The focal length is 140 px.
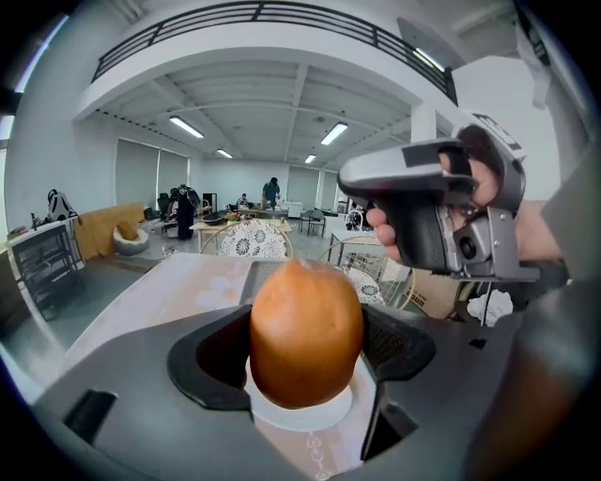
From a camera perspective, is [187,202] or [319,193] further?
[319,193]

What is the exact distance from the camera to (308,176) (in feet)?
17.661

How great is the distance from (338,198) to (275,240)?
538.3 cm

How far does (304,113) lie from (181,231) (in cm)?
357.8

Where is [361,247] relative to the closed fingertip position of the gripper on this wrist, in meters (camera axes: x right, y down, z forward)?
(0.655, 0.049, 1.447)

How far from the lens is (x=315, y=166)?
5304 mm

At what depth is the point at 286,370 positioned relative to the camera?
0.080m

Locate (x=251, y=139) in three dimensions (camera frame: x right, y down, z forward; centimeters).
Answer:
(-150.1, -287.1, 348.3)

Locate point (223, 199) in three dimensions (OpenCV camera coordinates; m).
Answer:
(-3.222, -1.591, 5.237)

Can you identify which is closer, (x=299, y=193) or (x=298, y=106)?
(x=298, y=106)

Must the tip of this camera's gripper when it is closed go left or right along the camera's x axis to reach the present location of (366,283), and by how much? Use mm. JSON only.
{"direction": "right", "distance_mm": 336}

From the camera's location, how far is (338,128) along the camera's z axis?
203.7 centimetres

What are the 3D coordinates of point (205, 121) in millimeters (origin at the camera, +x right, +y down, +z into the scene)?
(-2042, -2444, 2099)

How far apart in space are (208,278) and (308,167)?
575.0cm

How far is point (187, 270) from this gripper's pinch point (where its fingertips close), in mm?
487

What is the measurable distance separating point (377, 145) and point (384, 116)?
56.20 inches

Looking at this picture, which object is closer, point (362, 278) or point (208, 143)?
point (362, 278)

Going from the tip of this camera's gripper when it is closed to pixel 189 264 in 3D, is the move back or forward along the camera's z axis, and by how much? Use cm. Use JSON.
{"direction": "forward", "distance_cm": 31.3}

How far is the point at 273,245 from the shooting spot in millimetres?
767

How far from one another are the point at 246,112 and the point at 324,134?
179.4 centimetres

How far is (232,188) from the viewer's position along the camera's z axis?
5.160m

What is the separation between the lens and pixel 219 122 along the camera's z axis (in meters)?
2.371

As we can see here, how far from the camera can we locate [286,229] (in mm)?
1881

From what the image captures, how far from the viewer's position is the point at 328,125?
243.4 cm

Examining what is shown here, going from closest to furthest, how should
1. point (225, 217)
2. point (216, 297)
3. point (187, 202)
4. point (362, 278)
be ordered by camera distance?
point (216, 297) → point (362, 278) → point (225, 217) → point (187, 202)

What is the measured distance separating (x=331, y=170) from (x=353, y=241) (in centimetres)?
472.2

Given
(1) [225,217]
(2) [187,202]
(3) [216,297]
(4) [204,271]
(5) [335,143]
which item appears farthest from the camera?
(5) [335,143]
